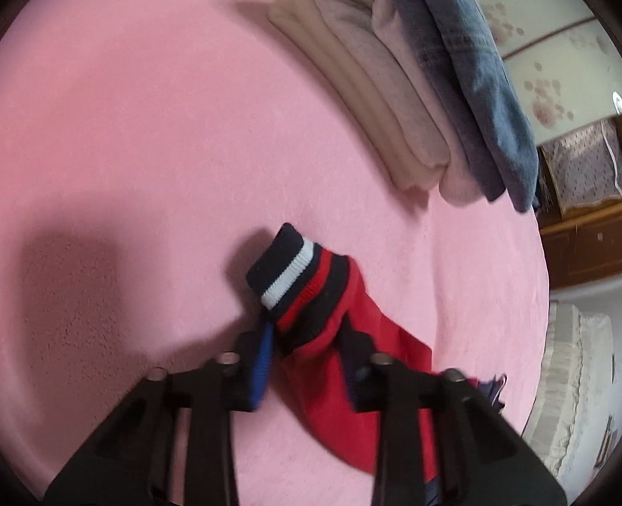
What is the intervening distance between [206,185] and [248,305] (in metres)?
0.074

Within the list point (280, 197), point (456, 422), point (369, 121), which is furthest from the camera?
point (369, 121)

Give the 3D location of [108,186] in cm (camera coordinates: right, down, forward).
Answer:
(-11.3, -3.6, 9.8)

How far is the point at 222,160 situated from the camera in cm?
13.8

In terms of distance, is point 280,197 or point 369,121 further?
point 369,121

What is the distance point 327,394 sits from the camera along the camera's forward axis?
12.3cm

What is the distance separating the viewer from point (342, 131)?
19.8cm

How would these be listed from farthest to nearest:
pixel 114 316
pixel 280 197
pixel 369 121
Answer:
pixel 369 121 > pixel 280 197 > pixel 114 316

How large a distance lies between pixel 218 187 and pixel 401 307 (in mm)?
169

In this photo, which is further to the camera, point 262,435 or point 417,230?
point 417,230

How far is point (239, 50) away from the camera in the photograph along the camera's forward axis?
157 millimetres

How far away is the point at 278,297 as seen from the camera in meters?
0.113

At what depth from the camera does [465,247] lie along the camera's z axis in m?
0.288

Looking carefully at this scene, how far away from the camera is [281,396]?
0.434 ft

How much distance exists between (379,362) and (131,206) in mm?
141

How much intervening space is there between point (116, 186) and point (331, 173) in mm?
150

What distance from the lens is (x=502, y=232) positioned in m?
0.424

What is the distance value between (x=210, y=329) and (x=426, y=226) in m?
0.223

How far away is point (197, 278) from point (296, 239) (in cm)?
5.7

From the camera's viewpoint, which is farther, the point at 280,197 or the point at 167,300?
the point at 280,197

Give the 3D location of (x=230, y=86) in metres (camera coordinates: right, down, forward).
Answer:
(-0.061, -0.127, 0.148)

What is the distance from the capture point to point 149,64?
11.4 cm

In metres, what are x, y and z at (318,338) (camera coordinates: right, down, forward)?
(0.003, 0.040, 0.110)
